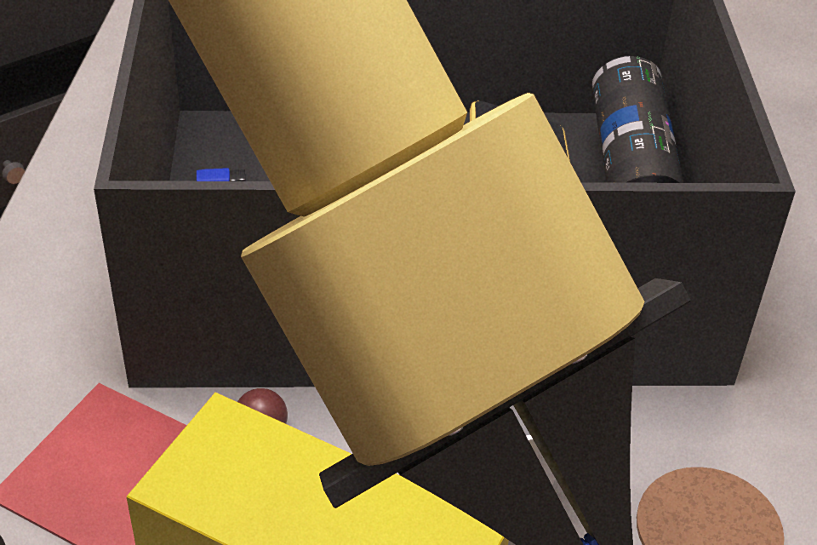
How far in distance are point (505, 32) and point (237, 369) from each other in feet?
1.170

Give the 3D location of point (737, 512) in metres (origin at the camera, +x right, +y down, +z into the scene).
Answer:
(0.199, 0.145, 0.792)

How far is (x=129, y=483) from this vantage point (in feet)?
2.603

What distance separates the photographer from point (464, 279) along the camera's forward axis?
0.981 ft

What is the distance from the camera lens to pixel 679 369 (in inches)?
33.75

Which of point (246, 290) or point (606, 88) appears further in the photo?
point (606, 88)

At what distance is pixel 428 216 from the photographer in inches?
11.71

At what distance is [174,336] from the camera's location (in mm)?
819

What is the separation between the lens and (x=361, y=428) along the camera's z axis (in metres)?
0.306

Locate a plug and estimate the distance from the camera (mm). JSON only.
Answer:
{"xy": [220, 174], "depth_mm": 990}

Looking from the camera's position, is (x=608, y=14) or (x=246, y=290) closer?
(x=246, y=290)

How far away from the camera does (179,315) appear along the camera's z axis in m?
0.806

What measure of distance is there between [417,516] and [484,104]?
0.393 m

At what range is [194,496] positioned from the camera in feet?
2.236

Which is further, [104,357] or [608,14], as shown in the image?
[608,14]

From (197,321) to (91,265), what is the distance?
158mm

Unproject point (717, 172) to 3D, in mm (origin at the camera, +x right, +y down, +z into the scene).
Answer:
(209, -68, 886)

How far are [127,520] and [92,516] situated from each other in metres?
0.021
